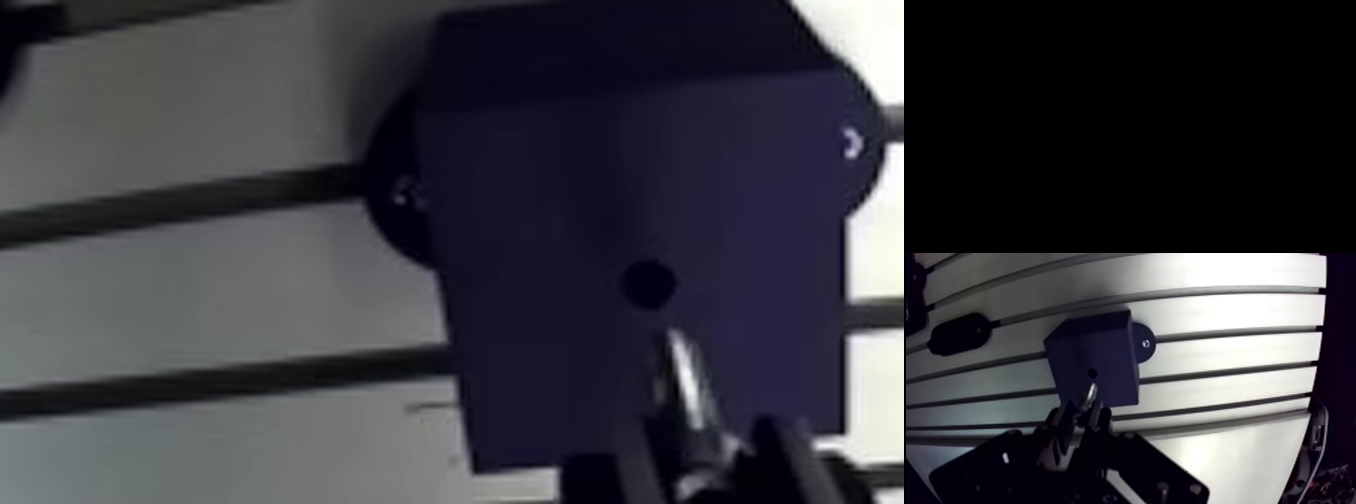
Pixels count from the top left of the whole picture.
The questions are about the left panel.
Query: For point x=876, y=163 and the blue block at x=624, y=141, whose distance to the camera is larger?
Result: point x=876, y=163
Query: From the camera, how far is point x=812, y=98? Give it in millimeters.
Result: 211 mm
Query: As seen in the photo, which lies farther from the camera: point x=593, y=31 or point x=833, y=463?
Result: point x=593, y=31
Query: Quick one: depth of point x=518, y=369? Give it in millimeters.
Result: 235 mm
